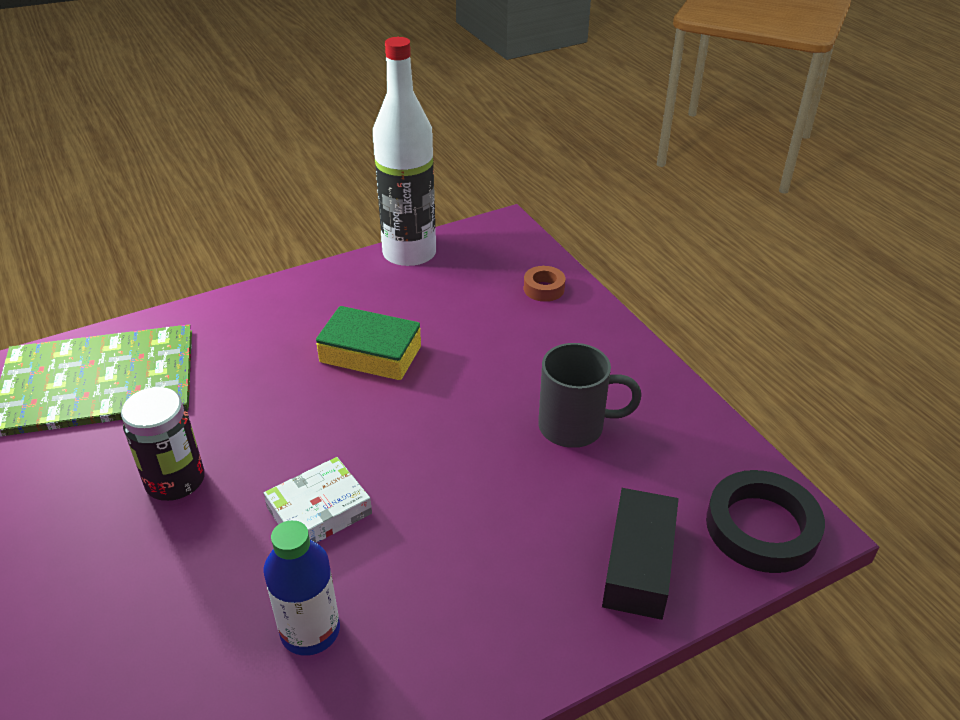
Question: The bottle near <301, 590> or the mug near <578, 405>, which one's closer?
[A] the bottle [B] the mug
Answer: A

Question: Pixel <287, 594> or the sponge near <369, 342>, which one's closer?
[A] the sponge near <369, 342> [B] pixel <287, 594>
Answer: B

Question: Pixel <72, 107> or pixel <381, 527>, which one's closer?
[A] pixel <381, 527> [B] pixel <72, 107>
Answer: A

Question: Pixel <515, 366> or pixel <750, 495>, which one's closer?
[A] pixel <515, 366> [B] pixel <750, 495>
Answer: B

